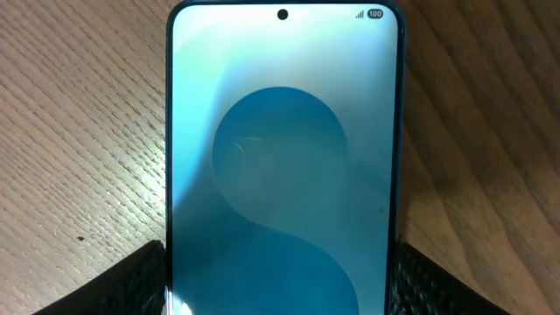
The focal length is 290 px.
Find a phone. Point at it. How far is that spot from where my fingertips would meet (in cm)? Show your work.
Where the fingertips would meet: pixel (279, 258), depth ≈ 9.5 cm
Phone: pixel (286, 69), depth ≈ 8.9 cm
Forward = object depth − fingertip depth = 8.9 − 9.5 = -0.6 cm
Right of the fingertips ≈ 0.2 cm
Down from the fingertips ≈ -6.1 cm
Distance = √(forward² + right² + down²) = √((-0.6)² + 0.2² + (-6.1)²) = 6.1 cm
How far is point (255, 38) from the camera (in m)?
0.088
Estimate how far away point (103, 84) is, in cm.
10.6
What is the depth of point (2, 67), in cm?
10.5
